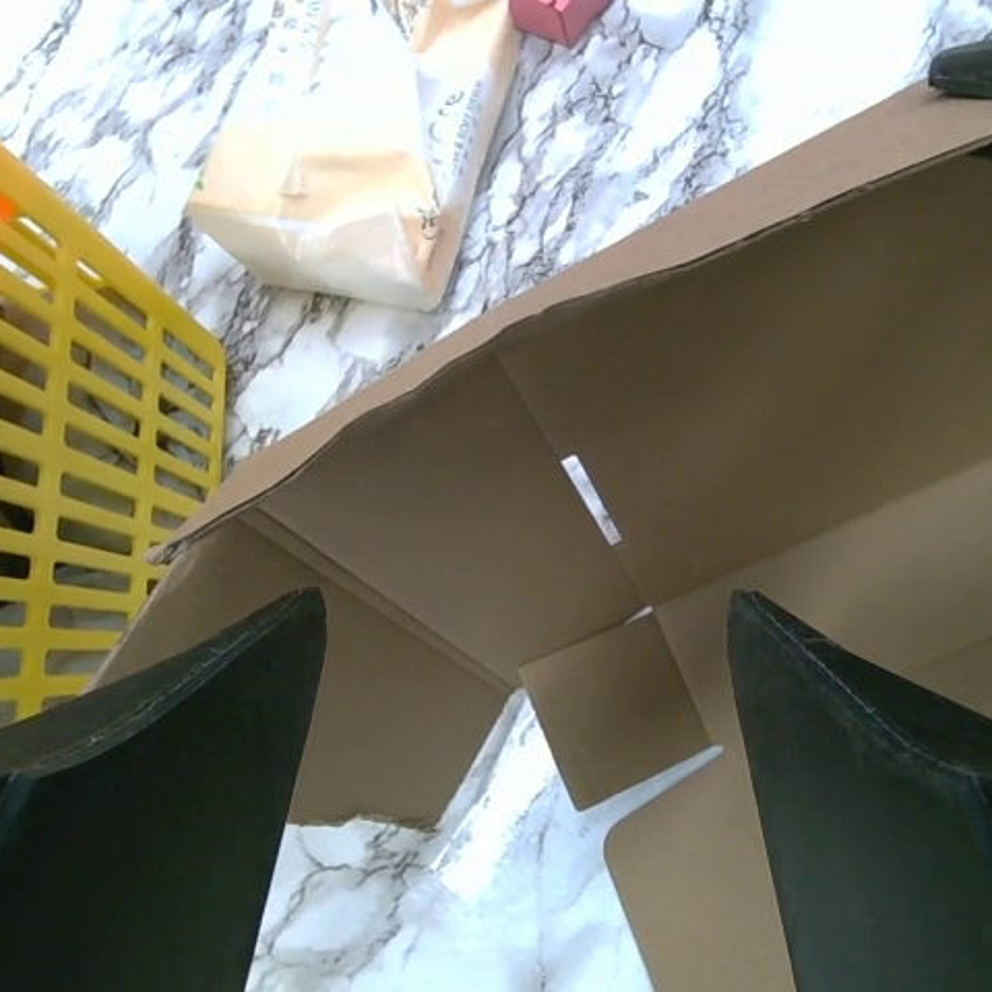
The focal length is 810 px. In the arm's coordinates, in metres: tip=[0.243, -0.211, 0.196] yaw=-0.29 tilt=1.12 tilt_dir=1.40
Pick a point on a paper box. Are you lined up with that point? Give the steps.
Paper box: pixel (889, 391)
Spot straight below the gripper: (644, 655)
Offset right in the image ≈ 0.084 m
Offset up in the image ≈ 0.070 m
Image right, in the arm's axes = (cos(yaw), sin(yaw)) = (cos(-0.29), sin(-0.29)) = (0.958, -0.286)
Image up, in the arm's axes = (-sin(yaw), cos(yaw)) = (0.286, 0.958)
Move = offset right × image right + offset up × image up = 0.084 × (0.958, -0.286) + 0.070 × (0.286, 0.958) = (0.100, 0.043) m
New position = tip + move = (0.243, -0.211) + (0.100, 0.043) = (0.343, -0.168) m
Distance to move = √(0.100² + 0.043²) = 0.109 m
Lined up (within 0.02 m)? 0.109 ≥ 0.02, so no
